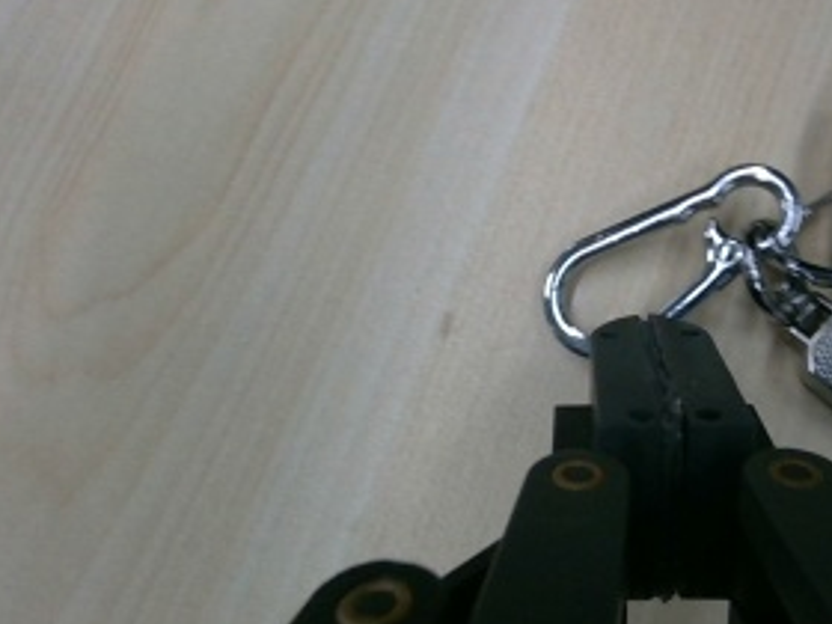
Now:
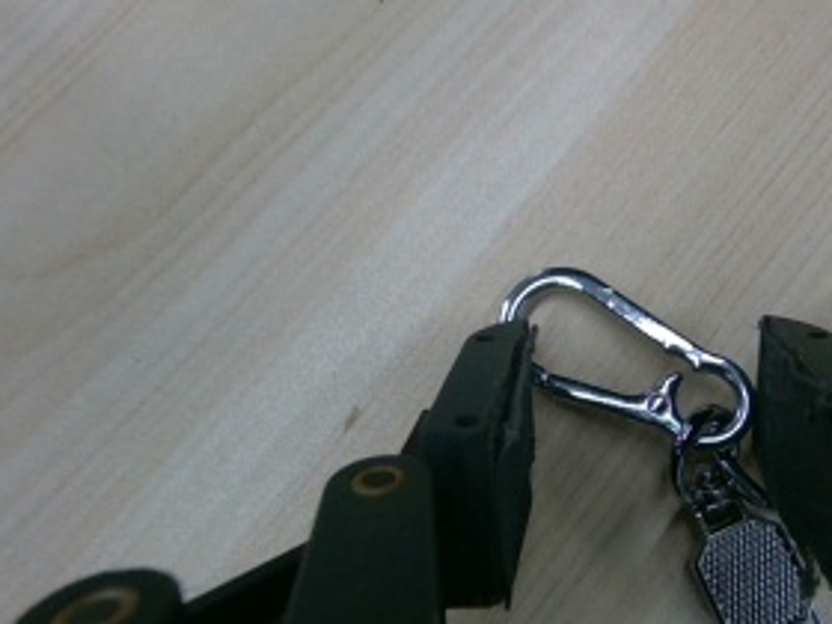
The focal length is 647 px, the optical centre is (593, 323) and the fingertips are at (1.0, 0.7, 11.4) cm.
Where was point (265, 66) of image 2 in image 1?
[270, 45]
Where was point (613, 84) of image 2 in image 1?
out of view
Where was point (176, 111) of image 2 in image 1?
[204, 109]
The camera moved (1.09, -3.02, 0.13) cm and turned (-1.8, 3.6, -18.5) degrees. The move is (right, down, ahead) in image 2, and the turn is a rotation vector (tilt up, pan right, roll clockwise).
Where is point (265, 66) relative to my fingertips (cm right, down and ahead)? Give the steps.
Same point in image 1: (270, 45)
Lens distortion: small
Without the rotation = (270, 45) rotated by (1.8, -3.6, 18.5) degrees = (327, -87)
Disparity in y = -87 - 66 = -153 px
Pixels from centre = -87 - 323 = -410 px
Depth = (focal length * move down - pixels from centre * move ahead) / disparity = (647 * (-3.02) - (-410) * 0.13) / (-153) = (-1953.94 - (-53.3)) / (-153) = -1900.64 / (-153) = 12.4 cm
Right of the camera = (x - centre x) * depth / focal length = (265 - 593) * 12.4 / 647 = -6.3 cm
Down from the camera = (y - centre y) * depth / focal length = (66 - 323) * 12.4 / 647 = -4.9 cm
From the fingertips = (right, down, depth) - fingertips = (-6.3, -4.9, 12.4) - (1.0, 0.7, 11.4) = (-7.3, -5.6, 1.0) cm
Between the fingers? no
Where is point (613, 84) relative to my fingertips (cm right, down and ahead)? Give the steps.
Same point in image 1: out of view, so can't triangulate
Depth by eye: about 12.7 cm
Right of the camera = (x - centre x) * depth / focal length = (613 - 593) * 12.7 / 647 = 0.4 cm
Down from the camera = (y - centre y) * depth / focal length = (84 - 323) * 12.7 / 647 = -4.7 cm
From the fingertips = (right, down, depth) - fingertips = (0.4, -4.7, 12.7) - (1.0, 0.7, 11.4) = (-0.6, -5.4, 1.3) cm
Between the fingers? no
